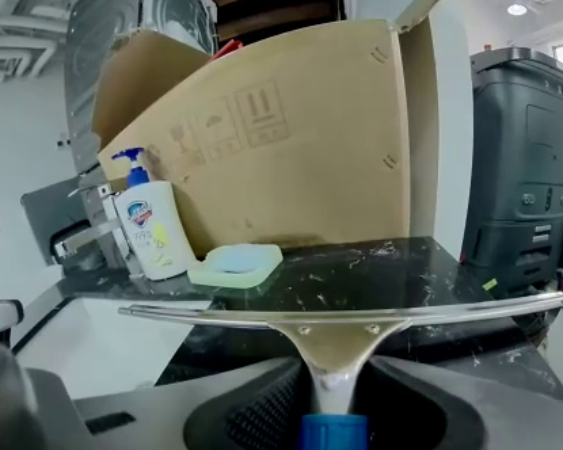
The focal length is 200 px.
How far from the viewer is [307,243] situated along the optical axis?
1.045 feet

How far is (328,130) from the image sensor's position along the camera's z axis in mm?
234

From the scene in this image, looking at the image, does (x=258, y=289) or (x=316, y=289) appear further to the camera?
(x=258, y=289)

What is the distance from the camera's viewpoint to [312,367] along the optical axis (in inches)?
3.50

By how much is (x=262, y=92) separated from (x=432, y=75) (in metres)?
0.433

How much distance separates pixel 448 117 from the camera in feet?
1.165

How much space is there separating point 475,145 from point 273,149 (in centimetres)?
70.9

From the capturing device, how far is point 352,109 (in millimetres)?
216

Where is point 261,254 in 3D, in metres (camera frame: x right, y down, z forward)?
(-0.028, 0.039, 0.278)

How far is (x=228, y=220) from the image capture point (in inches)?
12.90

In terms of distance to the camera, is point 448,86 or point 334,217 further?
point 448,86

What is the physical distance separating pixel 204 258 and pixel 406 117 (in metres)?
0.379

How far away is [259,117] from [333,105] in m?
0.087

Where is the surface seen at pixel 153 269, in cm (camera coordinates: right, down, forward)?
(-20.7, 6.4, 31.6)

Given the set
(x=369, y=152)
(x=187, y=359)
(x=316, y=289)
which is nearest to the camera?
(x=187, y=359)

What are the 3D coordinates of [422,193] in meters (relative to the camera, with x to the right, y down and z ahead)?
(0.385, -0.101, 0.485)

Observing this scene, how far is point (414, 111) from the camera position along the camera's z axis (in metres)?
0.457

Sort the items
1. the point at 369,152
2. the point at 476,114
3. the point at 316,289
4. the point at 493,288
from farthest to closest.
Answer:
1. the point at 493,288
2. the point at 476,114
3. the point at 369,152
4. the point at 316,289

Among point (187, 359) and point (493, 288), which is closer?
point (187, 359)

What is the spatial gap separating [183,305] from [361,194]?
269mm

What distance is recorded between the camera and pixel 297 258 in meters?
0.289

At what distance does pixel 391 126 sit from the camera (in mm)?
214

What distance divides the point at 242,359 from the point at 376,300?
119 millimetres
